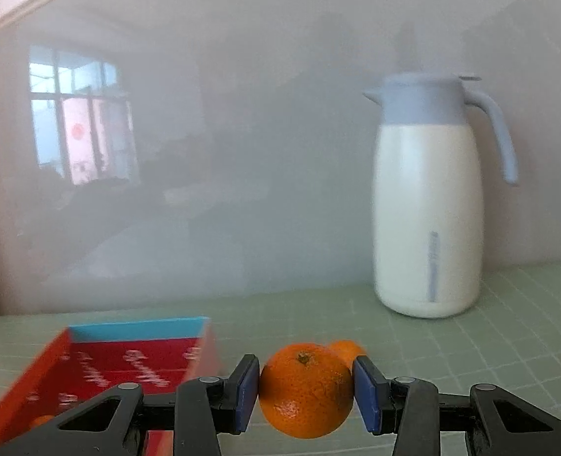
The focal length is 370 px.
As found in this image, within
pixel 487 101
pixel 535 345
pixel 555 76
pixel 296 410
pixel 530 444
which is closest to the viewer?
pixel 530 444

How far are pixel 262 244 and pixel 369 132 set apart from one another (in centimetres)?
21.0

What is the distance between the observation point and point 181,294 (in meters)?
0.537

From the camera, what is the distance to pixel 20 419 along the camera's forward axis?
0.745ft

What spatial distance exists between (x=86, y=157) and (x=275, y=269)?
337mm

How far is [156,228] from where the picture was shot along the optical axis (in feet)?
1.699

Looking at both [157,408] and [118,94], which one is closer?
[157,408]

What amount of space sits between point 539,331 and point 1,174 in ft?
2.723

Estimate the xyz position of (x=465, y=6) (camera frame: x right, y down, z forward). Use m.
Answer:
(0.250, -0.326, 0.406)

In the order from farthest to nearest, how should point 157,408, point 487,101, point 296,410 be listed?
point 487,101
point 296,410
point 157,408

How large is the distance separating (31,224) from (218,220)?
0.346 metres

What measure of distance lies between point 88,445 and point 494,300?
17.74 inches

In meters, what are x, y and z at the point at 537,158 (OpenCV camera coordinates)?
(0.375, -0.117, 0.445)

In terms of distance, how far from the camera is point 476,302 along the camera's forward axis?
1.296 ft

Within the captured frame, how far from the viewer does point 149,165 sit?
498mm

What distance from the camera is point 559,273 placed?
423 mm

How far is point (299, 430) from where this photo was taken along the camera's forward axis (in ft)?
0.374

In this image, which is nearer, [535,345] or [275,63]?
[535,345]

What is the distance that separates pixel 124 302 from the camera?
54.9cm

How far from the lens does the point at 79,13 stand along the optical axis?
1.470 feet

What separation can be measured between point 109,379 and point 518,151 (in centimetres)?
60.0

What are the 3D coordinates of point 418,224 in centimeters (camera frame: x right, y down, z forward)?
(14.0, -0.6, 35.8)

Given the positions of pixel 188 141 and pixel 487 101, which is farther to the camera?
pixel 188 141
